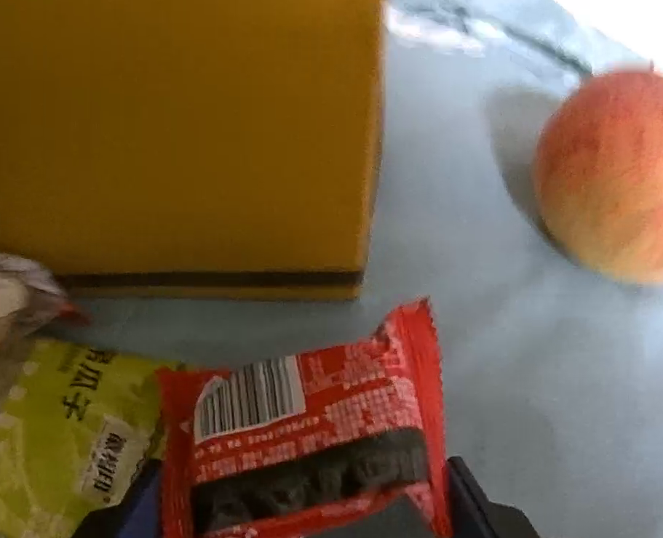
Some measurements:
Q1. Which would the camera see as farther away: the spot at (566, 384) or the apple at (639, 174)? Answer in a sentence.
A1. Of the spot at (566, 384) and the apple at (639, 174), the one farther from the camera is the spot at (566, 384).

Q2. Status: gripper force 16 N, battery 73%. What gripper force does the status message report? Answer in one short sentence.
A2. The reported gripper force is 16 N.

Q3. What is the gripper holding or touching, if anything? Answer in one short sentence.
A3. The gripper appears to be holding a red packet with a barcode on it.

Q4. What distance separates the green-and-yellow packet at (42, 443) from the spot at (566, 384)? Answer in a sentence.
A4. A straight line from the green-and-yellow packet at (42, 443) to the spot at (566, 384) would be 16.1 cm long.

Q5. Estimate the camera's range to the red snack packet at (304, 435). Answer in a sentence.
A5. From the lens, the red snack packet at (304, 435) is about 9.3 cm away.

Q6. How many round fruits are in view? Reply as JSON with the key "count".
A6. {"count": 1}

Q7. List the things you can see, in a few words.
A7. Yellow-brown box, round fruit, red packet, green packet, part of a clear wrapper

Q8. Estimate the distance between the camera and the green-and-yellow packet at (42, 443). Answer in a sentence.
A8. The range from the camera to the green-and-yellow packet at (42, 443) is 10.0 cm.

